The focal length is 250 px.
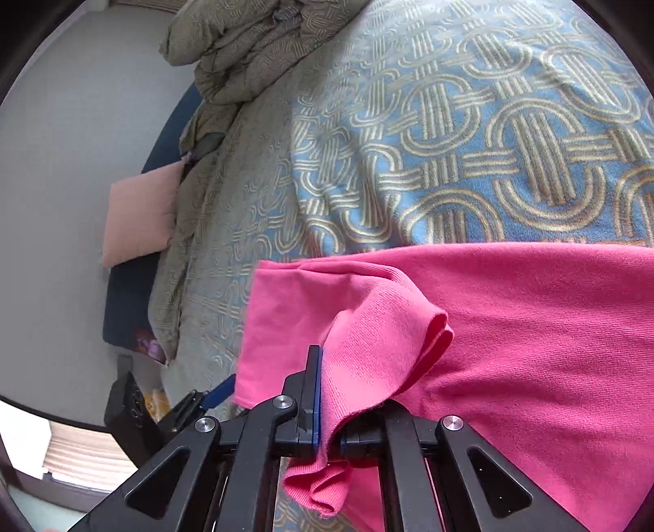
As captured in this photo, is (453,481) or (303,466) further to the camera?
(303,466)

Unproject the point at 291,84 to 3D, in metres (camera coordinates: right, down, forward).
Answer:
(-0.077, -0.423, 0.396)

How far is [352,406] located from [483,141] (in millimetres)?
154

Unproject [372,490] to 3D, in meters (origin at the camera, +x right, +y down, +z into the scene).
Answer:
(0.026, 0.119, 0.112)

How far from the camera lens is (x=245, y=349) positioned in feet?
0.770

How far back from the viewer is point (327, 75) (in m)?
0.291

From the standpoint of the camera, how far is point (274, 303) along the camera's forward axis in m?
0.216

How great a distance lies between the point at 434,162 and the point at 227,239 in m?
0.377

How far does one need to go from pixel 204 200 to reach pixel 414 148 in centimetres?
69.7

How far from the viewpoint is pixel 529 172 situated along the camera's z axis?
8.8 centimetres

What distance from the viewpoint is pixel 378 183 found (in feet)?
0.544

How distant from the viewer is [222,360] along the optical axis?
0.335 metres

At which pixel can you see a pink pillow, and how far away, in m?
(138, 216), 0.736 m

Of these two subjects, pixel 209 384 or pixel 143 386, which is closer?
pixel 209 384

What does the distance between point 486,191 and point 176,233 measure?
85.7 cm

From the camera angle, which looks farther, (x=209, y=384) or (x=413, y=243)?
(x=209, y=384)

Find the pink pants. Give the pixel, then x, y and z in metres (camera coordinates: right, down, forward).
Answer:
(510,348), at (0.074, 0.025, 0.082)

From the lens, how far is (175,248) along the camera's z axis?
69.3 cm

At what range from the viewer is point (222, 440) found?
6.2cm
